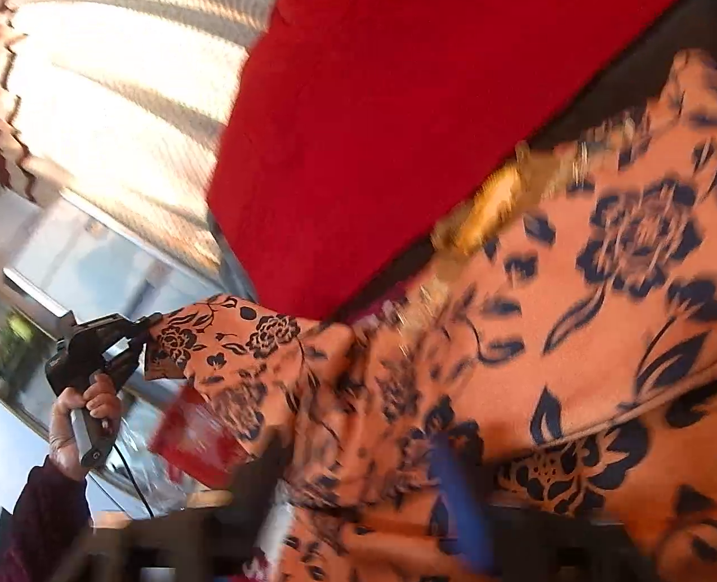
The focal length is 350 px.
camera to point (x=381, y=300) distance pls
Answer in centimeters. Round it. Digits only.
45
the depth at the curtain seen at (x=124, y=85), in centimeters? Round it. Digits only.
79
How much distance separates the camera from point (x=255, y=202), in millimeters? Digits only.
691
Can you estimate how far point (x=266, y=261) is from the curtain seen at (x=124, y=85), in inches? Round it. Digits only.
33
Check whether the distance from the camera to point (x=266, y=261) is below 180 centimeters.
yep
